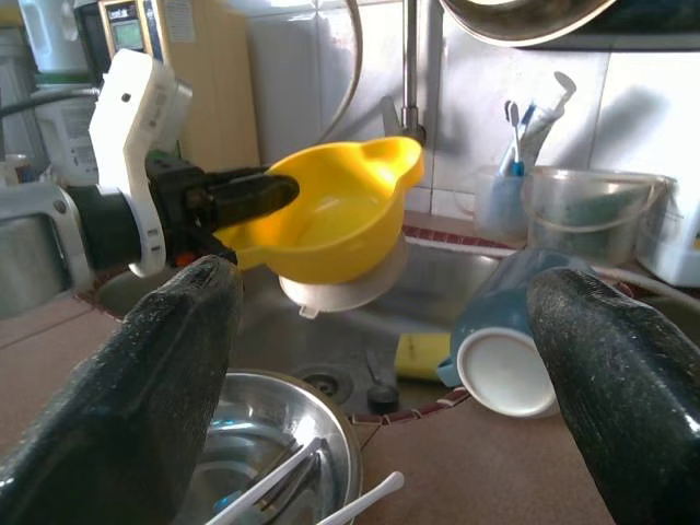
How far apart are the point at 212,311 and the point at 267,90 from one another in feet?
2.312

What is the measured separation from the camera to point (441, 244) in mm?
535

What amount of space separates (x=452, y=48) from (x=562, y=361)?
1.770 ft

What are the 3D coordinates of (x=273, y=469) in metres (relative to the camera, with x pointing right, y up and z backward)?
(-0.039, -0.106, -0.221)

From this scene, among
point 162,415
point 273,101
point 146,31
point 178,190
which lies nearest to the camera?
point 162,415

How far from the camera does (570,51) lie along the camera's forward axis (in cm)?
47.6

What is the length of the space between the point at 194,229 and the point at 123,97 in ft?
0.247

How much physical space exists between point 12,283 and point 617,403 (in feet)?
0.758

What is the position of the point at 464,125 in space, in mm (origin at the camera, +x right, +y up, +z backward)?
(145, 171, -564)

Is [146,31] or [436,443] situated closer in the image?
[436,443]

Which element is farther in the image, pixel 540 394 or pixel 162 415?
pixel 540 394

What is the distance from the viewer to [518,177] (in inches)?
19.26

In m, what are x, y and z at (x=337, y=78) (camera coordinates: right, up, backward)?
(-0.019, 0.263, -0.640)

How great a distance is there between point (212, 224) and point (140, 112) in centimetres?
7.2

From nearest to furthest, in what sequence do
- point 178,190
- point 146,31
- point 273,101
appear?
point 178,190, point 146,31, point 273,101

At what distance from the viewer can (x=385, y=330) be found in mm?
614

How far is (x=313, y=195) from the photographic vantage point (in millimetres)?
333

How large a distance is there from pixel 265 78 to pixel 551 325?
0.714 meters

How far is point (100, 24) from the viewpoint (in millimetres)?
621

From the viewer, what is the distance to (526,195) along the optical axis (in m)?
0.462

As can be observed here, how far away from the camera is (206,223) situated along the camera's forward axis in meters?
0.259

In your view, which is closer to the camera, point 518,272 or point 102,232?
point 102,232

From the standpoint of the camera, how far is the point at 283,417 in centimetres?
24.7
